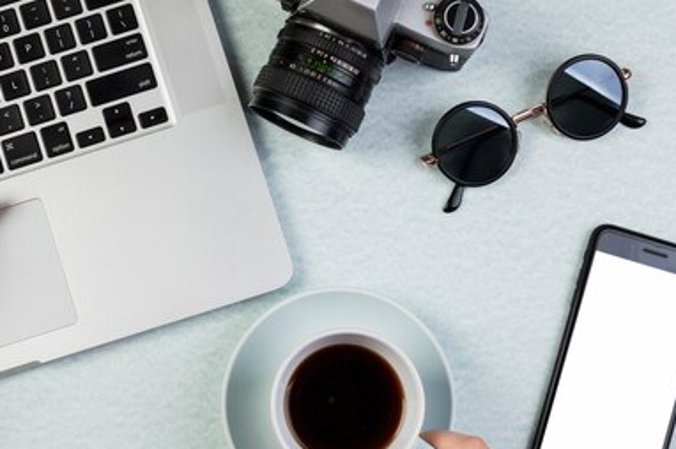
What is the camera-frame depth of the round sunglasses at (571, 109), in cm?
76.2
